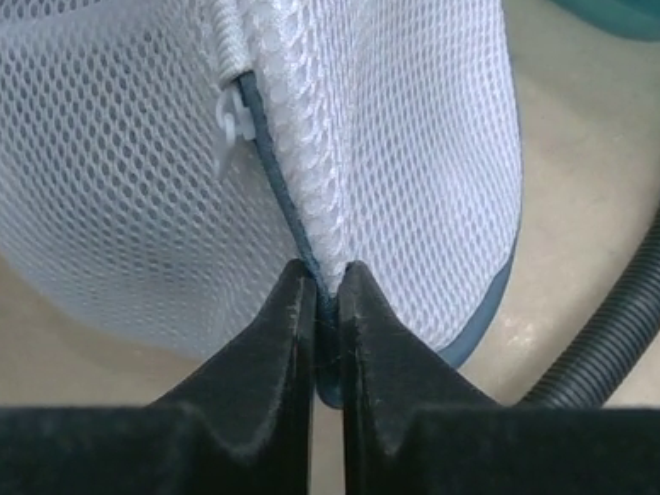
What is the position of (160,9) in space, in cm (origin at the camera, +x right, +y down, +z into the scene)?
(-3.4, -4.9, 14.8)

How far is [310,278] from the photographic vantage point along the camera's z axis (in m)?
0.132

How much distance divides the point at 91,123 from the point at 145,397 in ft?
0.471

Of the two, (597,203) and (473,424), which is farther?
(597,203)

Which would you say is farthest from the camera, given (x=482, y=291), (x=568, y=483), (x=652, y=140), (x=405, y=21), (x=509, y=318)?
(x=652, y=140)

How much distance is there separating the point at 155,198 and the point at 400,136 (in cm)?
5.8

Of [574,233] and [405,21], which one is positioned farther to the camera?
[574,233]

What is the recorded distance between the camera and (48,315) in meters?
0.282

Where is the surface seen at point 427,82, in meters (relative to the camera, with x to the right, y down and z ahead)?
(0.025, -0.042, 0.184)

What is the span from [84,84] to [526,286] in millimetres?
215

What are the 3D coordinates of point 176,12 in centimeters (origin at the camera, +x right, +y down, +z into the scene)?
(-3.1, -4.7, 14.5)

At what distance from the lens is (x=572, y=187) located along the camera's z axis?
13.11 inches

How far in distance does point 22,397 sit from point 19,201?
0.117 m

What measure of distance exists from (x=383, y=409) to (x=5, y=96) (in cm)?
14.1

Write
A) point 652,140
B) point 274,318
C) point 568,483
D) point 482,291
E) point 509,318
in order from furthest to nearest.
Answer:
point 652,140 → point 509,318 → point 482,291 → point 274,318 → point 568,483

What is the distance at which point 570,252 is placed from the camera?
32.7 cm

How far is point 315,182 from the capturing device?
0.133 m

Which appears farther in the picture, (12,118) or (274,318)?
(12,118)

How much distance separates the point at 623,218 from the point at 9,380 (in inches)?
10.46

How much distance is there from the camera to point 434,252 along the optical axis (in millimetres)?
185

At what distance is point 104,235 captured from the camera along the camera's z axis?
18.1 centimetres

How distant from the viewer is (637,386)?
0.321m

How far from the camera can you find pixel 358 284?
0.125 metres
